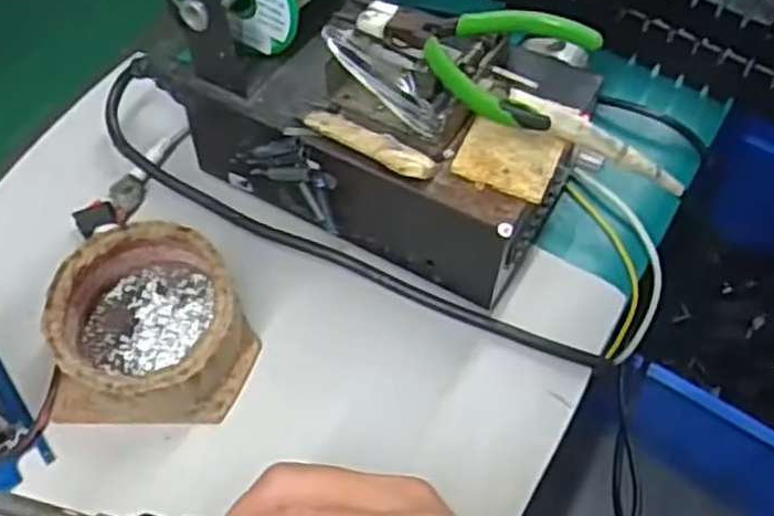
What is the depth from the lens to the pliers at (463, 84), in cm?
34.2
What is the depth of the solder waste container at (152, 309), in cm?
36.7
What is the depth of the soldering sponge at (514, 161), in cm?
34.4
